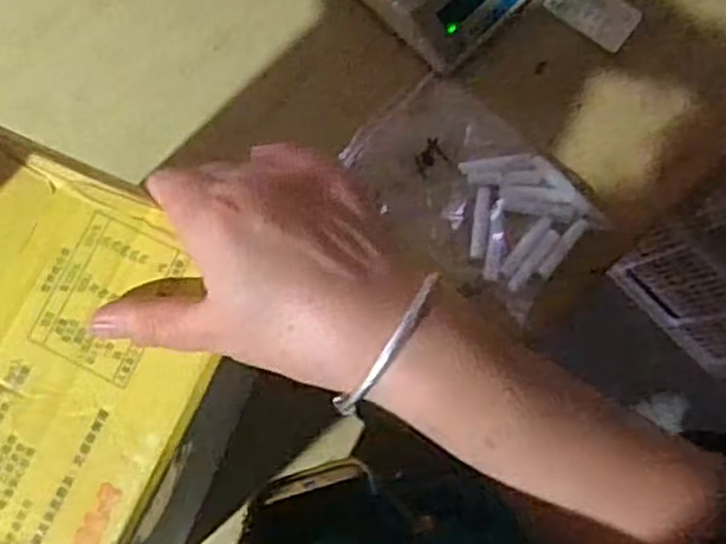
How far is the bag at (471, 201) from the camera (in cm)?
74.2
